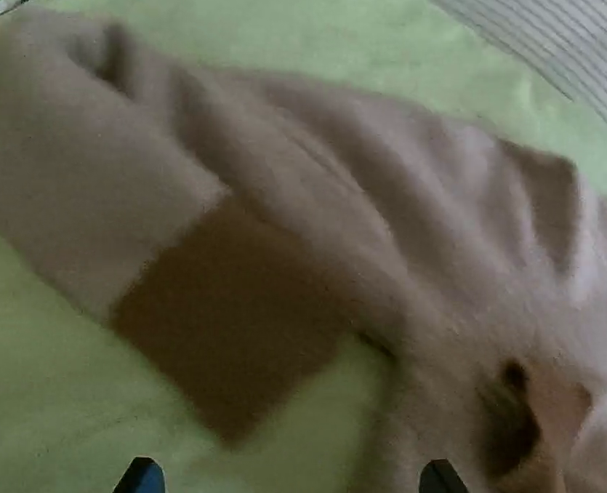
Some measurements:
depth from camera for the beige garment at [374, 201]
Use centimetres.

19.7 cm

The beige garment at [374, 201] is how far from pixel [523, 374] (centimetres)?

9.8 cm

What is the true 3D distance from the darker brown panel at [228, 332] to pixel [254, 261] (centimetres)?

2.7 cm

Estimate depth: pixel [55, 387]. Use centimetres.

12.1 cm

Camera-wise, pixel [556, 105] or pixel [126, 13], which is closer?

pixel [126, 13]

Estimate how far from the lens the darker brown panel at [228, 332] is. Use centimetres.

14.3 cm

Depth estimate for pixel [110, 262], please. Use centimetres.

14.6 cm

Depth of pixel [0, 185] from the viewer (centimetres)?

14.7 cm

